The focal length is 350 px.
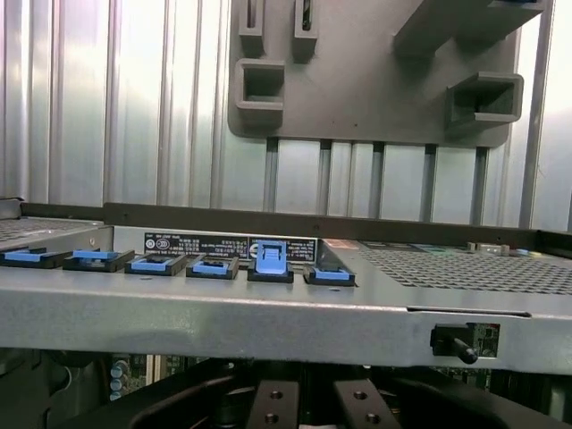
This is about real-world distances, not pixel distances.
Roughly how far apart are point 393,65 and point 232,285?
21.7 cm

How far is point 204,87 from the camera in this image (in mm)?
256

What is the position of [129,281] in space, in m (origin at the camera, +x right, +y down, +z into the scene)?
(-0.047, 0.019, 0.106)

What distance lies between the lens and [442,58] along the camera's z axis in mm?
255

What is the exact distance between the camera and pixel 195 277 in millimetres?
116

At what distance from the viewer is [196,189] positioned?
10.21 inches

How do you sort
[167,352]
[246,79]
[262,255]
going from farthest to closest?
[246,79] → [262,255] → [167,352]

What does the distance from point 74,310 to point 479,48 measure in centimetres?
29.7

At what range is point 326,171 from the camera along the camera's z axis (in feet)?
0.87

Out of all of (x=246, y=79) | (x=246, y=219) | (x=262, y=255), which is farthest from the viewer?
(x=246, y=219)

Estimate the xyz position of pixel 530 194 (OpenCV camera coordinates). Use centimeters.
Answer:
(19.0, -1.9, 27.0)

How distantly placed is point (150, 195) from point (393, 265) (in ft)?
0.59

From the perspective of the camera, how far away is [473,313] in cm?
9.9

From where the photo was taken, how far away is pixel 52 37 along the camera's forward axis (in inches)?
9.80

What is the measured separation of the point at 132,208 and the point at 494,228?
0.26m

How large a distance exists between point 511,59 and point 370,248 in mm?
184

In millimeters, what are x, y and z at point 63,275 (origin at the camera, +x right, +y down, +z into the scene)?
(-68, 18, 107)

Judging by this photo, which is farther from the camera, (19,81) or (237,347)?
(19,81)

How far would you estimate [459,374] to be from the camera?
0.25 meters

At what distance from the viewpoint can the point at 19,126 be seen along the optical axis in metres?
0.25

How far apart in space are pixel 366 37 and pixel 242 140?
4.58 inches

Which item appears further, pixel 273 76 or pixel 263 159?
pixel 263 159

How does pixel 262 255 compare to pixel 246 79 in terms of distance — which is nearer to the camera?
pixel 262 255
